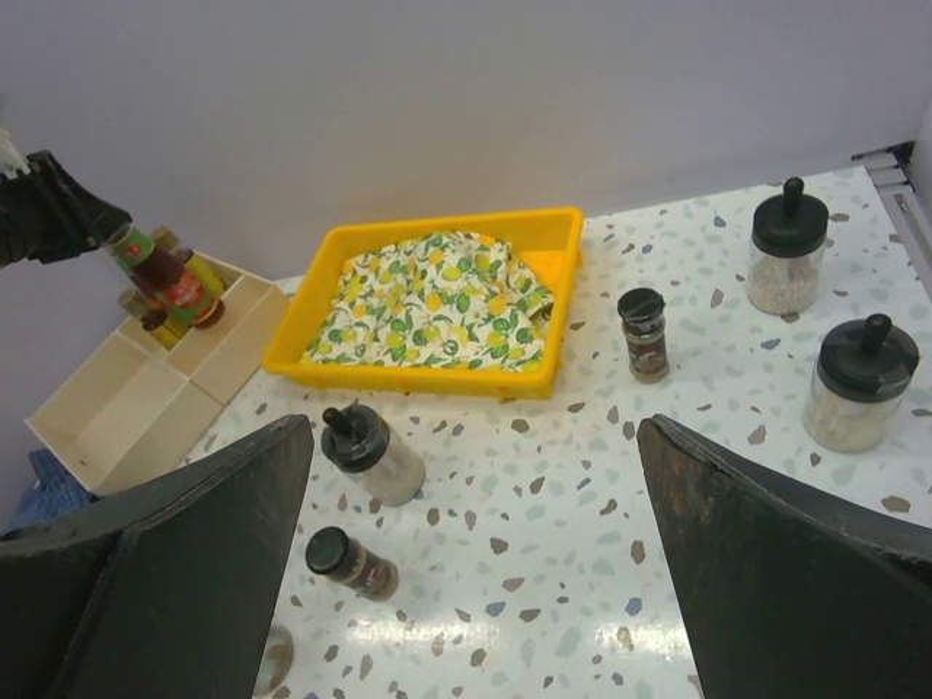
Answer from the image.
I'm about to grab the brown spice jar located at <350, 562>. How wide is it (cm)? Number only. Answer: 3.4
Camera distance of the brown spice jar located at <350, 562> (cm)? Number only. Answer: 48.1
